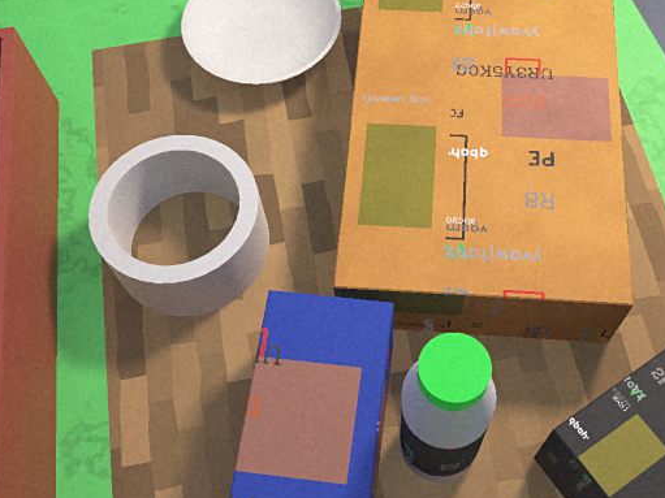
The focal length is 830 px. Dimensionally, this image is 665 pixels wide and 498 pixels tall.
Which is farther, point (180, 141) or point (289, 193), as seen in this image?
point (289, 193)

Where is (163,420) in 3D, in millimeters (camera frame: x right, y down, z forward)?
(-95, 97, 470)

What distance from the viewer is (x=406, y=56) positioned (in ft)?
1.652

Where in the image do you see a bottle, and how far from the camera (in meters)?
(447,407), 0.339 meters

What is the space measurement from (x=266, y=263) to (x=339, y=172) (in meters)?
0.078

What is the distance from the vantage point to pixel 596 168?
1.509 ft

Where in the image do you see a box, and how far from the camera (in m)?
(487, 156), 0.468 m

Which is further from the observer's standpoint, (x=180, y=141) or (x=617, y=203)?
(x=180, y=141)

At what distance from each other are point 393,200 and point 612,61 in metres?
0.161

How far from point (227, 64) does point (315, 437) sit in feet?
0.945

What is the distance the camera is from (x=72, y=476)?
0.460 m

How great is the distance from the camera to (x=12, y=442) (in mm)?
410

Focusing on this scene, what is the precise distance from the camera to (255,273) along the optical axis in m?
0.501

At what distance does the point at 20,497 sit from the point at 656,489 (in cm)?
30.4

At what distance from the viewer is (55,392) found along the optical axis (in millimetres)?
480

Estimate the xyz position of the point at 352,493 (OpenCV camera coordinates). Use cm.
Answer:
(0.9, 11.4, 38.4)

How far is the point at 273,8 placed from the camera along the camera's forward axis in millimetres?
597

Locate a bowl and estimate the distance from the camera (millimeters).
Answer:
[260,21], 593 millimeters

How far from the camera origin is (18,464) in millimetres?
414
